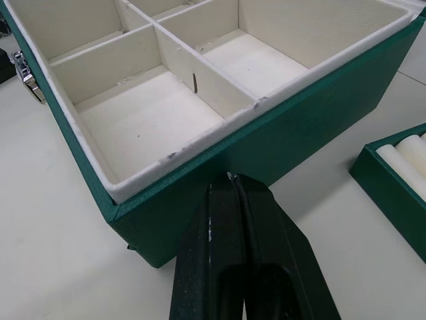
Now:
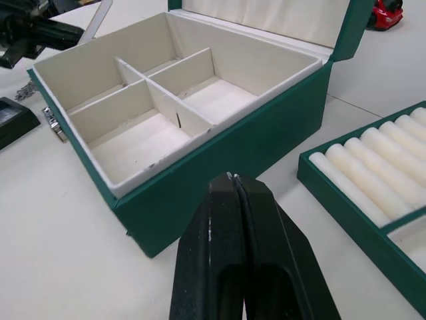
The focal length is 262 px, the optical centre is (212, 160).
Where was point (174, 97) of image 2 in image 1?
[193, 52]
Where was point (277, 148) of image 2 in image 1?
[328, 132]
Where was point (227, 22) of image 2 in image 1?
out of view
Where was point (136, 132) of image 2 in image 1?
[139, 94]
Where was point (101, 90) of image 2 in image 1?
[95, 36]
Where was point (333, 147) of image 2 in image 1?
[409, 139]
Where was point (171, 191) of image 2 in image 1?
[195, 191]
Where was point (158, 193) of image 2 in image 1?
[178, 195]
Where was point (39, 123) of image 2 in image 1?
[15, 73]
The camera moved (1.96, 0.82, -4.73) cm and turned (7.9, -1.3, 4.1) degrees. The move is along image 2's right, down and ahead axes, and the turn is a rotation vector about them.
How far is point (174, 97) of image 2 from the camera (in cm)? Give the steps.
Match in image 1: (193, 52)
Lens distortion: small
Corrected for the turn = (193, 52) rotated by (-7.9, 1.3, -4.1) degrees = (194, 94)
Shift in x = 194 − 174 = 20 px
Pixels from centre = 194 − 212 = -18 px
Depth = (focal length × move right − pixels from centre × move ahead) / shift = (262 × 1.96 − (-18) × (-4.73)) / 20 = (513.52 − 85.14) / 20 = 428.38 / 20 = 21.4 cm
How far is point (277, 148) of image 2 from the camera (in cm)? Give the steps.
Match in image 1: (328, 132)
Lens distortion: small
Corrected for the turn = (328, 132) rotated by (-7.9, 1.3, -4.1) degrees = (333, 160)
Shift in x = 333 − 277 = 56 px
Pixels from centre = 333 − 212 = 121 px
Depth = (focal length × move right − pixels from centre × move ahead) / shift = (262 × 1.96 − 121 × (-4.73)) / 56 = (513.52 − (-572.33)) / 56 = 1085.85 / 56 = 19.4 cm
